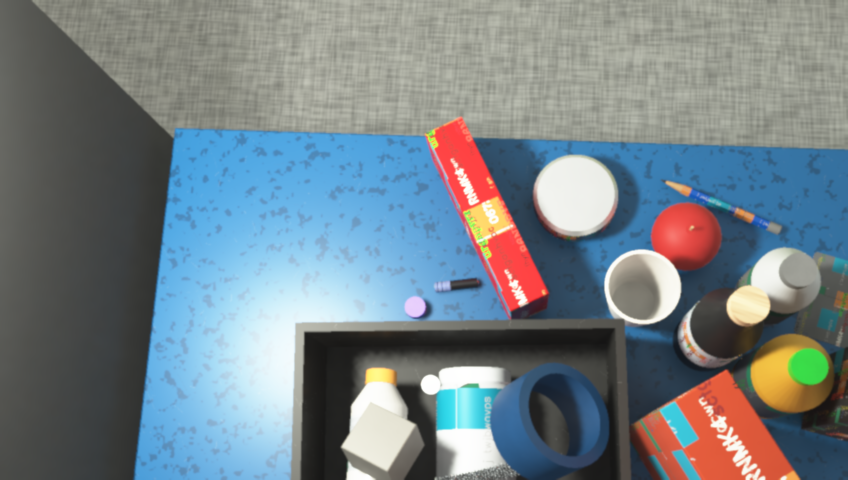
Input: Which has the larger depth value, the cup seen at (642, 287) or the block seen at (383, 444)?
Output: the cup
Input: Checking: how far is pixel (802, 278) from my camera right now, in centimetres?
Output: roughly 92.6 cm
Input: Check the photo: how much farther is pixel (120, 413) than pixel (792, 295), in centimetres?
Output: roughly 16.9 cm
